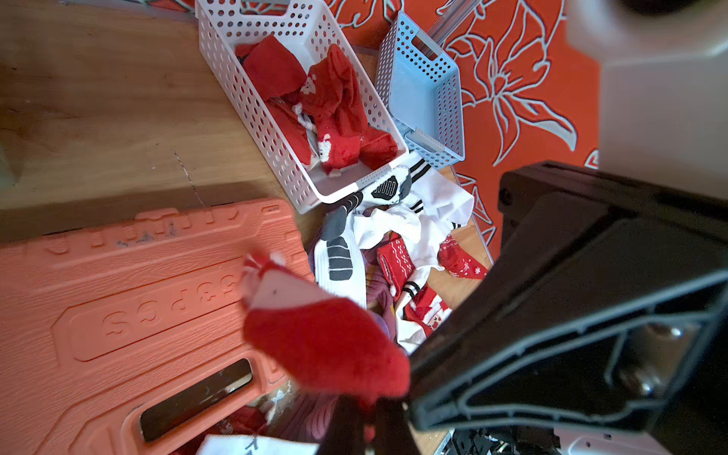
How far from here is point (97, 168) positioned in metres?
0.268

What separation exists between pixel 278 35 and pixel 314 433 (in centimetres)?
54.0

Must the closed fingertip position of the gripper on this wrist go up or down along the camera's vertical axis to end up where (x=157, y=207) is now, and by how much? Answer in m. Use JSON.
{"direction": "up", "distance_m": 0.063}

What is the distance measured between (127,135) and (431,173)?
0.464 meters

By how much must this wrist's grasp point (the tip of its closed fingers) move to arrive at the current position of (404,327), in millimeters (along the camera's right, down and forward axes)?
(58, 111, 315)

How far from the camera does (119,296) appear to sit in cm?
21.1

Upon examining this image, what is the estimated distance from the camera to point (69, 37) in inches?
11.26

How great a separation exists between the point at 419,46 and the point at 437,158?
29.0 cm

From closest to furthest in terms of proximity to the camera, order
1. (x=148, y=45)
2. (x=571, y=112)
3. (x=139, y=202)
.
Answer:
1. (x=139, y=202)
2. (x=148, y=45)
3. (x=571, y=112)

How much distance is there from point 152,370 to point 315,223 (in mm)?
236

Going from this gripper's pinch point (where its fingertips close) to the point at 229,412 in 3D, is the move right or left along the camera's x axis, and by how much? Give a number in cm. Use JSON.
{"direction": "left", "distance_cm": 13.3}

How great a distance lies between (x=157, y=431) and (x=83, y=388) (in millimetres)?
83

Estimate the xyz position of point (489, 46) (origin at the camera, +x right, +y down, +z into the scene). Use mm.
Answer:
(292, -392, 617)

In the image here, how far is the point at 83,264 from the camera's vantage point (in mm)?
204

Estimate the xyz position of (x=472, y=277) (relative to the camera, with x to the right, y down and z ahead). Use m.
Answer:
(0.212, 0.109, 0.520)

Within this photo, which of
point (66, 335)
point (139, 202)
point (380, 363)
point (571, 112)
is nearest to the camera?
point (380, 363)

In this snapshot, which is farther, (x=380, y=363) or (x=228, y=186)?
(x=228, y=186)

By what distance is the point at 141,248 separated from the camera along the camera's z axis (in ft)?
0.744

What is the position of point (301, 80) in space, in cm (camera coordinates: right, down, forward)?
(-10.1, -19.7, 38.5)

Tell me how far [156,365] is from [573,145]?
0.750 metres

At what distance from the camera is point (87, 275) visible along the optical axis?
20.5 centimetres

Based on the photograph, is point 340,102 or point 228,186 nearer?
point 228,186

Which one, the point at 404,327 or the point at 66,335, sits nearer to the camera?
the point at 66,335

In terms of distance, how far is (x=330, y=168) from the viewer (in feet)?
1.368

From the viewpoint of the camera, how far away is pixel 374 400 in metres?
0.072

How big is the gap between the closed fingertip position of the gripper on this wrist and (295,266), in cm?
22.4

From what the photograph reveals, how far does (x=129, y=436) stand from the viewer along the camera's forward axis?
0.193 metres
